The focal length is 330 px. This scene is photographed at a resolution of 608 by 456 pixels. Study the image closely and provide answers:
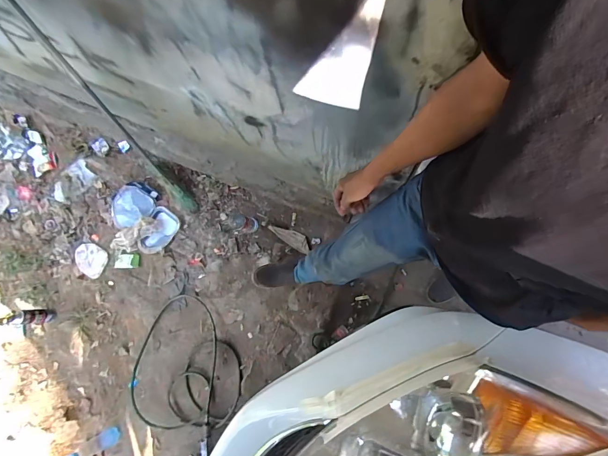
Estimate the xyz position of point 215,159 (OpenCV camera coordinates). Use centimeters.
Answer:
(-35.8, -27.7, 140.7)

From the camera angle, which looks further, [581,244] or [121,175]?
[121,175]

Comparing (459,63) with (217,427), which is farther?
(217,427)

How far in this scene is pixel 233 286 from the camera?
1555 mm

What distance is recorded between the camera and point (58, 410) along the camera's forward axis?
1.543 metres

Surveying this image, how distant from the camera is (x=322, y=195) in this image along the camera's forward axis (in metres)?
1.293

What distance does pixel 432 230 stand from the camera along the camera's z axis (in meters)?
0.561

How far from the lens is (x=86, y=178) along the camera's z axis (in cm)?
176.3

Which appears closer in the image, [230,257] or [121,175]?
[230,257]

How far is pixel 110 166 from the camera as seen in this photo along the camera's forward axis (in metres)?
1.775

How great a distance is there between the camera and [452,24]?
437 mm

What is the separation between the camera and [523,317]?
20.69 inches

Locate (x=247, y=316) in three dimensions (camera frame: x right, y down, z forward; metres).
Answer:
(-0.253, 0.411, 1.522)

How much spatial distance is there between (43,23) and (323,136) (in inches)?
29.18

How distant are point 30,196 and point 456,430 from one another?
2121 millimetres

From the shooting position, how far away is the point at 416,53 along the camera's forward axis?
0.507 m

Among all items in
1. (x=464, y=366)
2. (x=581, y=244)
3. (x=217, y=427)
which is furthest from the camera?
(x=217, y=427)

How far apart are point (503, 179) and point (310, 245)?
124.3 centimetres

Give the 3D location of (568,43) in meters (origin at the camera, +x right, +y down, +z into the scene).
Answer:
(0.176, -0.122, 0.215)

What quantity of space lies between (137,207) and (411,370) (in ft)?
4.706

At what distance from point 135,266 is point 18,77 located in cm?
95.9

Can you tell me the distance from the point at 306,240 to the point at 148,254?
0.767m

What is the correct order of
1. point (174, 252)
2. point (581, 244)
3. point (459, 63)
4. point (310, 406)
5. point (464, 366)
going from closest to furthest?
point (581, 244) → point (459, 63) → point (464, 366) → point (310, 406) → point (174, 252)
